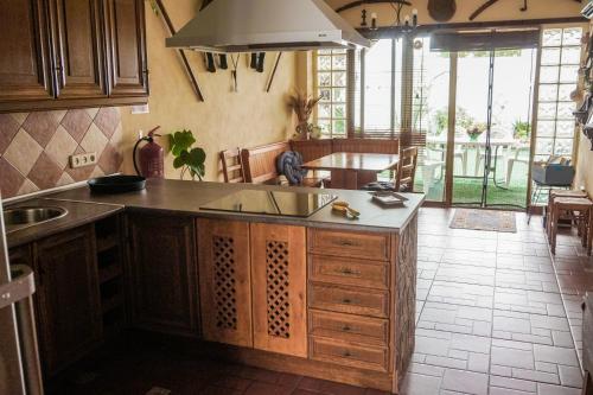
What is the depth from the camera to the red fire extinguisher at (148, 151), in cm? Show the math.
Opposite edges: (158, 125), (158, 178)
Physical span parallel to the image plane: about 39.5 cm
Span in pixels = 178 - 125 = 53 px
Focal length: about 540 px
Depth = focal length * physical span / span in pixels = 540 * 39.5 / 53 = 402.5 cm
